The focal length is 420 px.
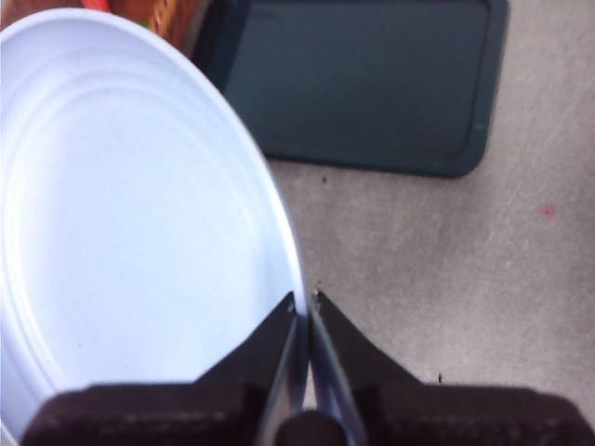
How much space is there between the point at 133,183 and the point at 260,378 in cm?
11.2

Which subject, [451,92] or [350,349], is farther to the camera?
[451,92]

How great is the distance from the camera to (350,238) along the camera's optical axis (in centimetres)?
31.3

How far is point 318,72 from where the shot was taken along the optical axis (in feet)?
1.167

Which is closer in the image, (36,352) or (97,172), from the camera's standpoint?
(97,172)

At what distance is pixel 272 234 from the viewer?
14.4cm

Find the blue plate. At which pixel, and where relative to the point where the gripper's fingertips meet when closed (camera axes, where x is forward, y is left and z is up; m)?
(140, 214), offset (0.034, 0.065, 0.029)

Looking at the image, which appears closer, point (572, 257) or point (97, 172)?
point (97, 172)

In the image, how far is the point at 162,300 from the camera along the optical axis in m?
0.172

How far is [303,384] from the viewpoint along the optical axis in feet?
0.393

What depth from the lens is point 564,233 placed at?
0.903ft

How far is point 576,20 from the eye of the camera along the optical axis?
1.015ft

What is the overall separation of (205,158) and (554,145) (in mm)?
253

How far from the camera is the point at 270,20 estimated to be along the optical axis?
1.259 feet

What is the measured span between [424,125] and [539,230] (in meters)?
0.109

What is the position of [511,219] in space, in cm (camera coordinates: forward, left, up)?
(28.6, -14.0, 0.1)

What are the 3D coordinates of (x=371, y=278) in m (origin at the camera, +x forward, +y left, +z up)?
(0.301, -0.048, -0.041)

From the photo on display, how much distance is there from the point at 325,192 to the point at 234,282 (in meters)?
0.183
